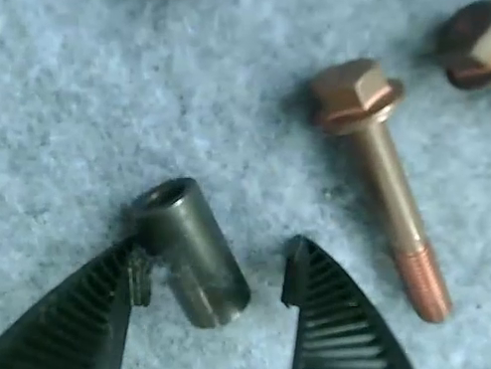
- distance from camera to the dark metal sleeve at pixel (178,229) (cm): 10.3
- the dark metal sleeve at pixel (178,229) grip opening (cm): 1.5
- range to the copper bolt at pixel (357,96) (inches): 3.5
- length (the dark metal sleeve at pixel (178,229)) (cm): 3.8
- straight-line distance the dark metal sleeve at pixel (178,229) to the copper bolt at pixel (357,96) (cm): 4.8
